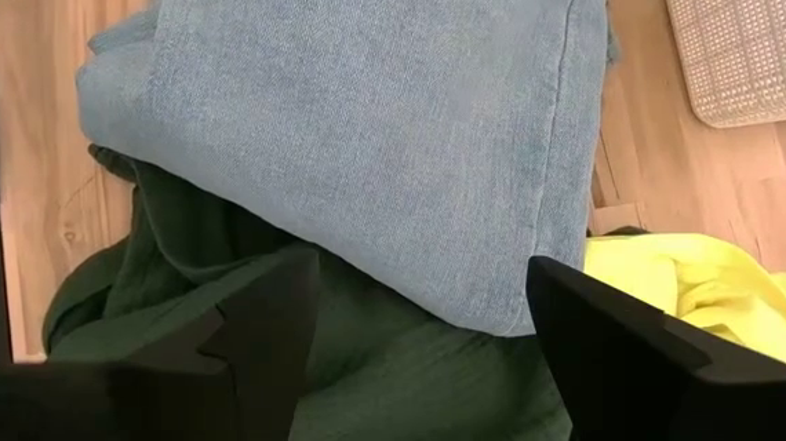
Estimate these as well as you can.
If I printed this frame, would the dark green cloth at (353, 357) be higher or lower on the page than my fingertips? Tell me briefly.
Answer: The dark green cloth at (353, 357) is lower in the frame.
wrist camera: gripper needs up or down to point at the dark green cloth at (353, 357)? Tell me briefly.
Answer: In the picture, down.
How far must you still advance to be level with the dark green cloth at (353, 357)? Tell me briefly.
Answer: Approx. 4.7 cm.
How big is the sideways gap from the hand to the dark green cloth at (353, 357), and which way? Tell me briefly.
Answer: My estimate is 2.3 cm to the left.
